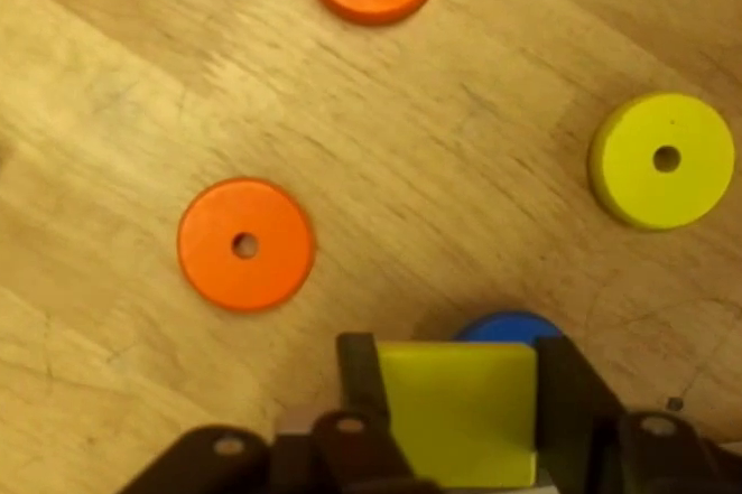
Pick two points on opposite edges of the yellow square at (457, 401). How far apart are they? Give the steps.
Actual size ≈ 3.1 cm
Endpoints: (457, 343), (457, 490)
Apparent size = 490 − 343 = 147 px
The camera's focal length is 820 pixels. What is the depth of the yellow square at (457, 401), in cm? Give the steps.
Depth = focal length × actual size / apparent size = 820 × 3.1 / 147 = 17.3 cm
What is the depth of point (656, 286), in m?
0.234
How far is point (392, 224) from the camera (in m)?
0.231
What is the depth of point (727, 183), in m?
0.221
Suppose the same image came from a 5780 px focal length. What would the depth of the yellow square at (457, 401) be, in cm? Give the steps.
Depth = focal length × actual size / apparent size = 5780 × 3.1 / 147 = 121.9 cm
